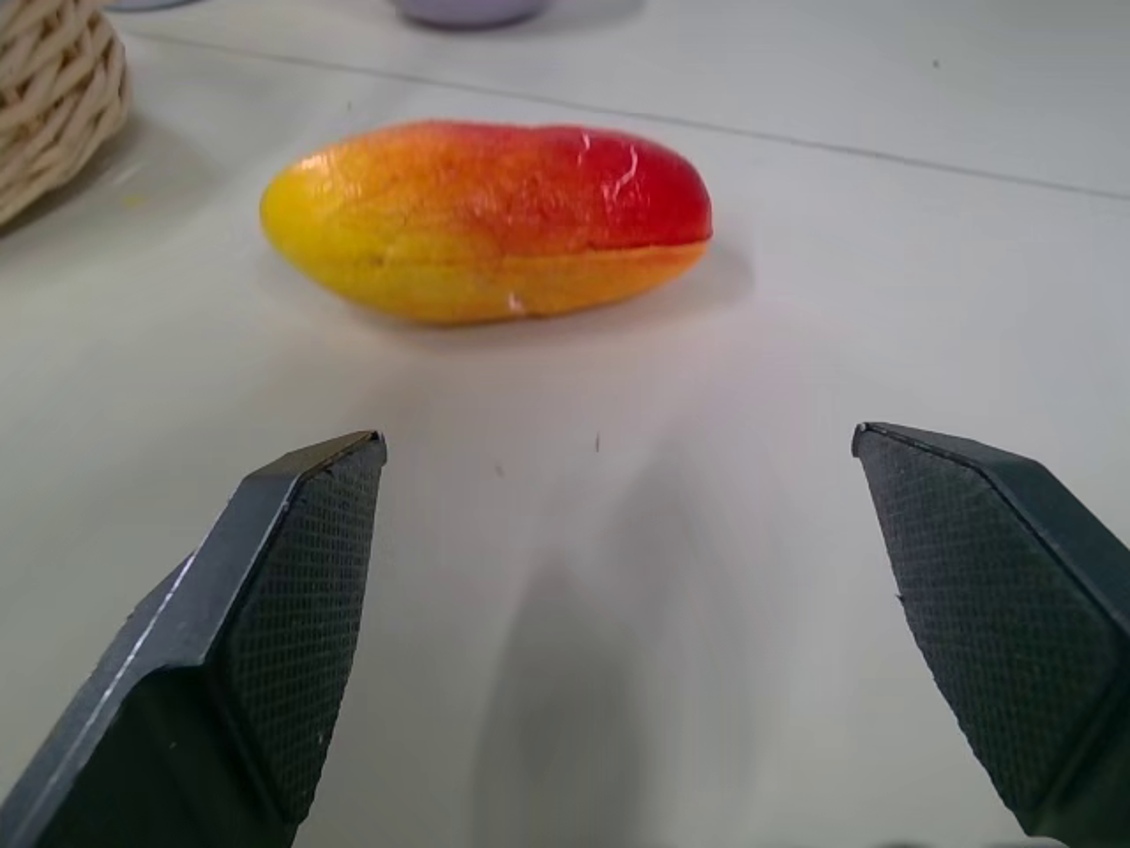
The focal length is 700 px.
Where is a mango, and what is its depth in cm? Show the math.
Location: (486, 219)
Edges: (260, 222), (712, 222)
Size in pixels = 712 − 260 = 452 px
Real size ≈ 11.7 cm
Distance = focal length × real size ÷ size in pixels = 700 × 11.7 ÷ 452 = 18.1 cm
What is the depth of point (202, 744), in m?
0.059
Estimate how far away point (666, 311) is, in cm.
19.5
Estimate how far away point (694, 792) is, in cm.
11.1
